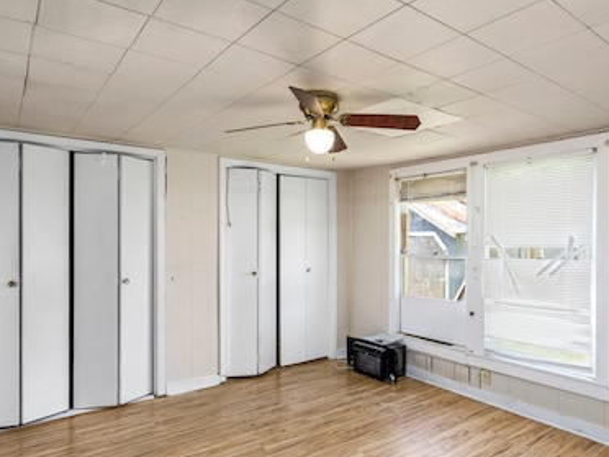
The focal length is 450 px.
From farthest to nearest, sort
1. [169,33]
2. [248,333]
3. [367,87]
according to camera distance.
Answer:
[248,333] > [367,87] > [169,33]

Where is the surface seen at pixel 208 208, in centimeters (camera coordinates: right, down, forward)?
(-96, -20, 469)

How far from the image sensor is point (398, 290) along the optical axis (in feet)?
16.6

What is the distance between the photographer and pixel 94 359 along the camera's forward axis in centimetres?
403

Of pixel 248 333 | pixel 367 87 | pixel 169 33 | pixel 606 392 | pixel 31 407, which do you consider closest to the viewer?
pixel 169 33

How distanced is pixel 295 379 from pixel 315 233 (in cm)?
173

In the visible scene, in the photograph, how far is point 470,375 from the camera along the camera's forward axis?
13.7ft

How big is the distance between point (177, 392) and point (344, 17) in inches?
151

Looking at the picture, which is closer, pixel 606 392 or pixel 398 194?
pixel 606 392

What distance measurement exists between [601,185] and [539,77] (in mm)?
1474

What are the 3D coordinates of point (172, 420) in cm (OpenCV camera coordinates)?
(-108, 160, 378)

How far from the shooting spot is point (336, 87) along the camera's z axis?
2.51 meters

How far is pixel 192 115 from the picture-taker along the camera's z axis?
10.7ft

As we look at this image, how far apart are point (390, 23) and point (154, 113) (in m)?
2.01

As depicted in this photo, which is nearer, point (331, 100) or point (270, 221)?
point (331, 100)

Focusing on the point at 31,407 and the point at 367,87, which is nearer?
the point at 367,87

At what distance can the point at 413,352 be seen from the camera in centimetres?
481

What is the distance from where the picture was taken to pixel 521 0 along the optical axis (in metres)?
1.58

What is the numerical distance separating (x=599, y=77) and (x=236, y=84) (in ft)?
6.43

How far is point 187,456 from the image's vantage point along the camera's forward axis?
124 inches

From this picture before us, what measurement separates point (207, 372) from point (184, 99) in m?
2.86

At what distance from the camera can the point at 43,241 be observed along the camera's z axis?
151 inches

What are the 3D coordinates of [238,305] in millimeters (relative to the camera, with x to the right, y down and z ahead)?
(-692, 831, 4846)
